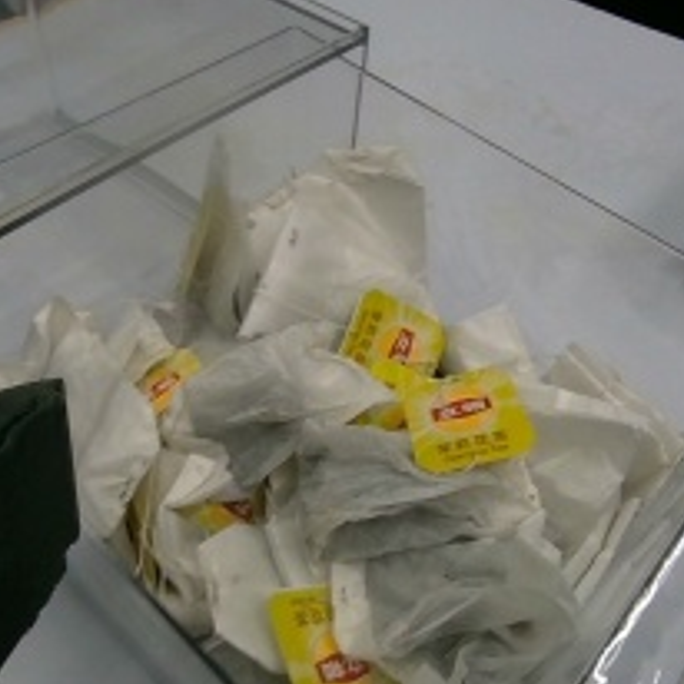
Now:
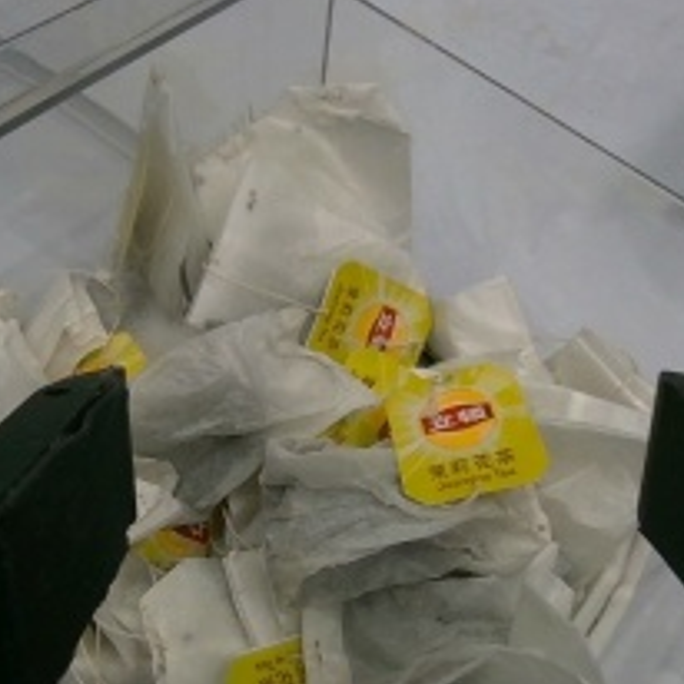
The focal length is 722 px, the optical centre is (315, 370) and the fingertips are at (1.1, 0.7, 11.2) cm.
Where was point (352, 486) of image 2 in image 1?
[374, 456]
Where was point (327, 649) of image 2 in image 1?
[351, 594]
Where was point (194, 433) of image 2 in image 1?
[243, 419]
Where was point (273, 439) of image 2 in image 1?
[309, 420]
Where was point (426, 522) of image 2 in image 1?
[434, 486]
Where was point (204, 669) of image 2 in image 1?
[249, 602]
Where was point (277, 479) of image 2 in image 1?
[311, 450]
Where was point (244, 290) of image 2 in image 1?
[286, 309]
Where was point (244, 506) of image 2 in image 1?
[283, 483]
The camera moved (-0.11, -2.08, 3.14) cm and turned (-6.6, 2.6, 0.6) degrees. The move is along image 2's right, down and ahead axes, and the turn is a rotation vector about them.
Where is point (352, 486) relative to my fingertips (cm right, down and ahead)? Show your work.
Same point in image 1: (374, 456)
Lens distortion: small
With the camera's turn undone = (374, 456) rotated by (6.6, -2.6, -0.6) degrees = (341, 372)
Shift in y = 372 − 486 = -114 px
Pixels from centre = 372 − 370 = 2 px
Depth = (focal length × move down − pixels from centre × move ahead) ÷ shift = (722 × (-2.08) − 2 × 3.14) ÷ (-114) = (-1501.76 − 6.28) ÷ (-114) = -1508.04 ÷ (-114) = 13.2 cm
Right of the camera = (x − centre x) × depth ÷ focal length = (352 − 315) × 13.2 ÷ 722 = 0.7 cm
Down from the camera = (y − centre y) × depth ÷ focal length = (486 − 370) × 13.2 ÷ 722 = 2.1 cm
Offset = (right, down, depth) − fingertips = (0.7, 2.1, 13.2) − (1.1, 0.7, 11.2) = (-0.4, 1.4, 2.0) cm
Is that point where the fingertips would close? no
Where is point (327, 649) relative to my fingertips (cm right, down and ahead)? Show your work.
Same point in image 1: (351, 594)
Lens distortion: small
With the camera's turn undone = (351, 594) rotated by (6.6, -2.6, -0.6) degrees = (319, 505)
Shift in y = 505 − 649 = -144 px
Pixels from centre = 505 − 370 = 135 px
Depth = (focal length × move down − pixels from centre × move ahead) ÷ shift = (722 × (-2.08) − 135 × 3.14) ÷ (-144) = (-1501.76 − 423.9) ÷ (-144) = -1925.66 ÷ (-144) = 13.4 cm
Right of the camera = (x − centre x) × depth ÷ focal length = (327 − 315) × 13.4 ÷ 722 = 0.2 cm
Down from the camera = (y − centre y) × depth ÷ focal length = (649 − 370) × 13.4 ÷ 722 = 5.2 cm
Offset = (right, down, depth) − fingertips = (0.2, 5.2, 13.4) − (1.1, 0.7, 11.2) = (-0.9, 4.5, 2.2) cm
Is that point where the fingertips would close? no
